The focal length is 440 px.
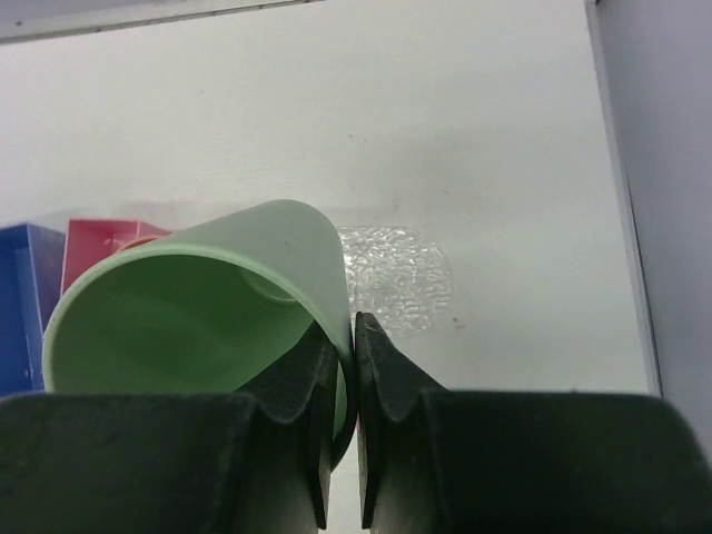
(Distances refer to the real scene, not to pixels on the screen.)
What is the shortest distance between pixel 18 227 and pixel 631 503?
0.530m

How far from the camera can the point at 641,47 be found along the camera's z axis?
44.2cm

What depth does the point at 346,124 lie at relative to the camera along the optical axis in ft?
1.587

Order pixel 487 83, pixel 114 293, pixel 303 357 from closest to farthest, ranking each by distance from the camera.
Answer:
pixel 303 357 → pixel 114 293 → pixel 487 83

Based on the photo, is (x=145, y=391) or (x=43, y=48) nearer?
(x=145, y=391)

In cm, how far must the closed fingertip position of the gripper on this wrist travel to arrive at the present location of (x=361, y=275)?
31.6

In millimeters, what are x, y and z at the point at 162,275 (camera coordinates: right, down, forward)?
(-68, 4, 156)

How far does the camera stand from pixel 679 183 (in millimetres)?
413

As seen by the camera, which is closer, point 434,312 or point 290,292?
point 290,292

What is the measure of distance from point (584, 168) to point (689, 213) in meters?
0.104

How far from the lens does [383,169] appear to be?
1.561ft

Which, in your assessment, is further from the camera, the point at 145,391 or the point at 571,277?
the point at 571,277

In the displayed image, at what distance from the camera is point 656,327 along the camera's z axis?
1.503 feet

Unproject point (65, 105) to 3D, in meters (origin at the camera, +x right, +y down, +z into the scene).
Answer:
(-0.339, -0.189, 0.509)

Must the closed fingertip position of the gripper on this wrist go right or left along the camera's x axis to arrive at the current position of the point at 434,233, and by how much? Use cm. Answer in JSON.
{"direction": "right", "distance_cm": 8.8}

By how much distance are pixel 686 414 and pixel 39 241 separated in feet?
2.178

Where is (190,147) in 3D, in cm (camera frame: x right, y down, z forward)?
(-18.4, -13.4, 49.3)

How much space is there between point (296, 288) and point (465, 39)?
477 millimetres

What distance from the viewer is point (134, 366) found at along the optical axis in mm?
148

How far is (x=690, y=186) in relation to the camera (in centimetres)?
39.9

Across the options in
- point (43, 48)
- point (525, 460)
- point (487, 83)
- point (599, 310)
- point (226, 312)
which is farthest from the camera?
point (43, 48)

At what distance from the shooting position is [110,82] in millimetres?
508

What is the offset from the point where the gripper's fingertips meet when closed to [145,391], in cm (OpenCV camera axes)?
(-6.9, 2.5, 0.1)

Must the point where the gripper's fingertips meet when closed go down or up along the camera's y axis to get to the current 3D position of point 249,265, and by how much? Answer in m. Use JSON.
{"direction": "up", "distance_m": 0.019}

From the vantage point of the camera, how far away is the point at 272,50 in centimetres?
49.8

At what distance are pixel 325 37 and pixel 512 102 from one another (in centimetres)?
22.2
